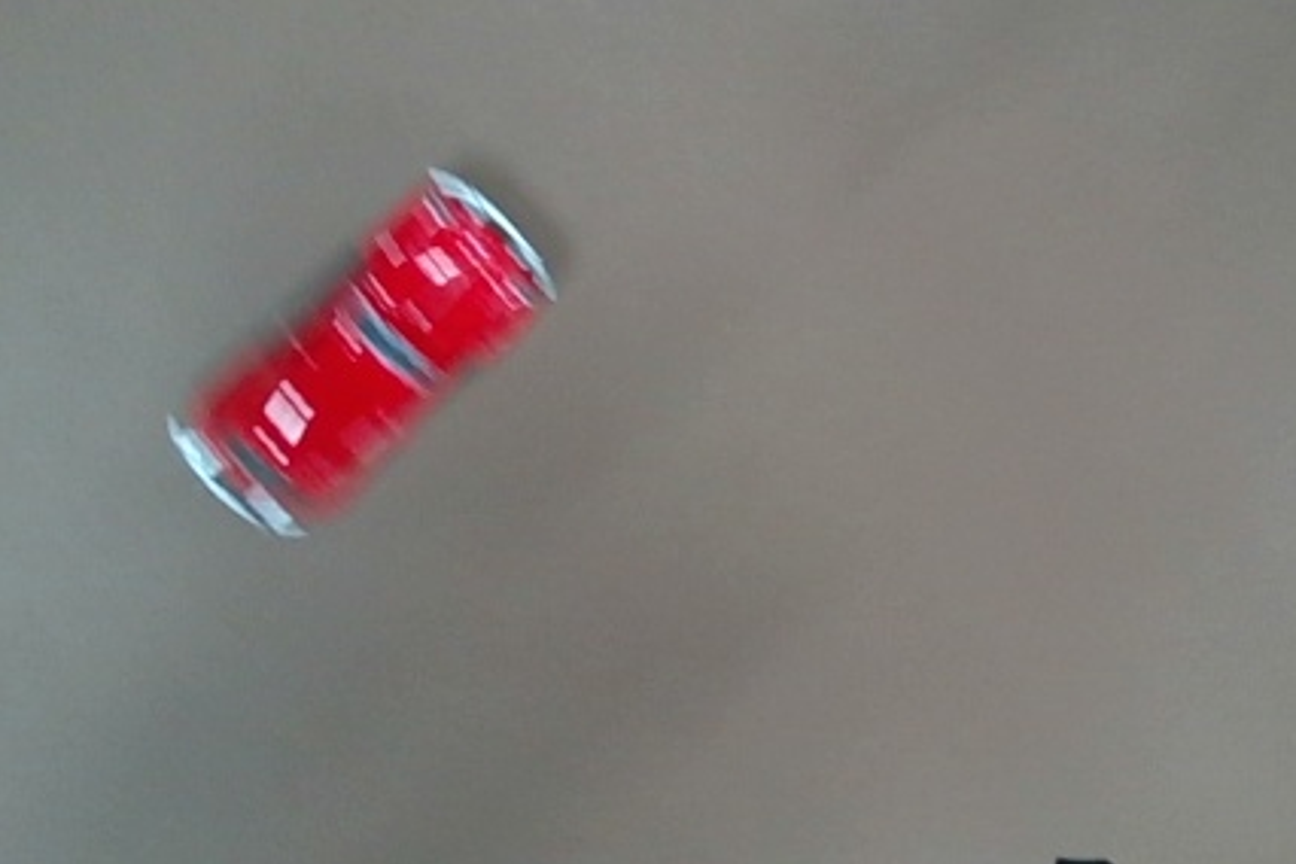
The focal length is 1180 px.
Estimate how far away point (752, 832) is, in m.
0.435
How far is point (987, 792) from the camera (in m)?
0.452
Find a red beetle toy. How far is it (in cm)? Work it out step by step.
Position in the image: (293, 430)
Edge pixels: (221, 498), (508, 217)
Size in pixels = √((508 − 221)² + (498 − 217)²) = 402 px
True size ≈ 11.9 cm
Depth = focal length × true size / size in pixels = 1180 × 11.9 / 402 = 34.9 cm
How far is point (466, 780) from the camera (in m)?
0.402
